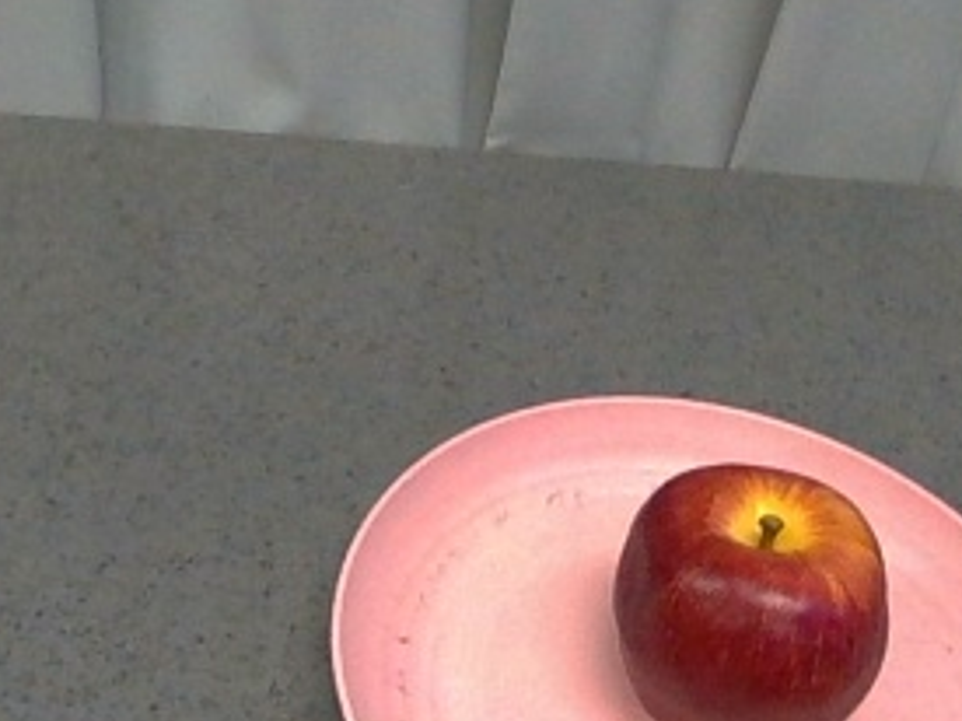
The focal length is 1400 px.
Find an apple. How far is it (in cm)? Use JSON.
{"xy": [750, 572], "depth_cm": 38.2}
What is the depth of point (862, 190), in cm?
72.0
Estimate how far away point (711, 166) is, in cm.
73.9
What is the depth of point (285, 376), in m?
0.57
